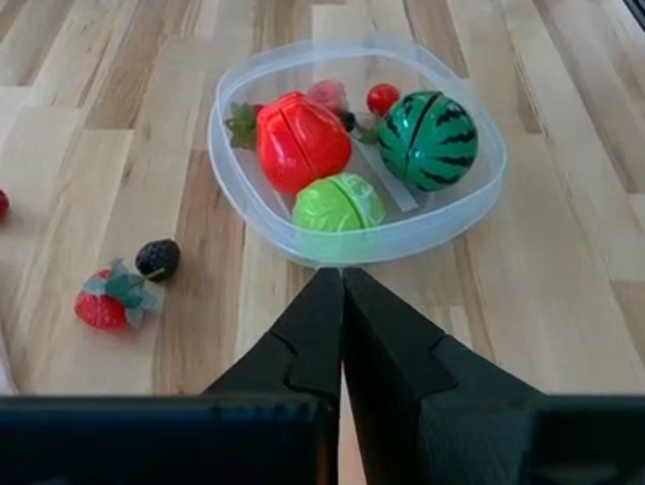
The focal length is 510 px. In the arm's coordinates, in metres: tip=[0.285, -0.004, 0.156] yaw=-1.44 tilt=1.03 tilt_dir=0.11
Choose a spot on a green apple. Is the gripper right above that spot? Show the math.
Green apple: pixel (339, 205)
Spot straight below the gripper: (314, 474)
Gap right in the picture ~ 0.013 m
Gap up in the picture ~ 0.124 m
Picture right, in the arm's axes = (cos(yaw), sin(yaw)) = (cos(-1.44), sin(-1.44)) = (0.130, -0.991)
Picture up, in the arm's axes = (-sin(yaw), cos(yaw)) = (0.991, 0.130)
Move = gap right * picture right + gap up * picture up = 0.013 * (0.130, -0.991) + 0.124 * (0.991, 0.130) = (0.125, 0.003) m
New position = tip + move = (0.285, -0.004) + (0.125, 0.003) = (0.410, -0.001) m
Length of the move = sqrt(0.125**2 + 0.003**2) = 0.125 m
Lined up (within 0.02 m)? 0.125 >= 0.02, so no
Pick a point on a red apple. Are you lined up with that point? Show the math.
Red apple: pixel (302, 140)
Spot straight below the gripper: (314, 474)
Gap right in the picture ~ -0.007 m
Gap up in the picture ~ 0.168 m
Picture right, in the arm's axes = (cos(yaw), sin(yaw)) = (cos(-1.44), sin(-1.44)) = (0.130, -0.991)
Picture up, in the arm's axes = (-sin(yaw), cos(yaw)) = (0.991, 0.130)
Move = gap right * picture right + gap up * picture up = -0.007 * (0.130, -0.991) + 0.168 * (0.991, 0.130) = (0.166, 0.029) m
New position = tip + move = (0.285, -0.004) + (0.166, 0.029) = (0.451, 0.025) m
Length of the move = sqrt(0.166**2 + 0.029**2) = 0.169 m
Lined up (within 0.02 m)? 0.169 >= 0.02, so no
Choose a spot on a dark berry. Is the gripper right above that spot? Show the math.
Dark berry: pixel (159, 255)
Spot straight below the gripper: (314, 474)
Gap right in the picture ~ -0.088 m
Gap up in the picture ~ 0.107 m
Picture right, in the arm's axes = (cos(yaw), sin(yaw)) = (cos(-1.44), sin(-1.44)) = (0.130, -0.991)
Picture up, in the arm's axes = (-sin(yaw), cos(yaw)) = (0.991, 0.130)
Move = gap right * picture right + gap up * picture up = -0.088 * (0.130, -0.991) + 0.107 * (0.991, 0.130) = (0.095, 0.101) m
New position = tip + move = (0.285, -0.004) + (0.095, 0.101) = (0.380, 0.097) m
Length of the move = sqrt(0.095**2 + 0.101**2) = 0.139 m
Lined up (within 0.02 m)? 0.139 >= 0.02, so no
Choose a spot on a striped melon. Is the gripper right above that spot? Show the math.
Striped melon: pixel (428, 140)
Spot straight below the gripper: (314, 474)
Gap right in the picture ~ 0.066 m
Gap up in the picture ~ 0.163 m
Picture right, in the arm's axes = (cos(yaw), sin(yaw)) = (cos(-1.44), sin(-1.44)) = (0.130, -0.991)
Picture up, in the arm's axes = (-sin(yaw), cos(yaw)) = (0.991, 0.130)
Move = gap right * picture right + gap up * picture up = 0.066 * (0.130, -0.991) + 0.163 * (0.991, 0.130) = (0.170, -0.044) m
New position = tip + move = (0.285, -0.004) + (0.170, -0.044) = (0.455, -0.048) m
Length of the move = sqrt(0.170**2 + (-0.044)**2) = 0.176 m
Lined up (within 0.02 m)? 0.176 >= 0.02, so no
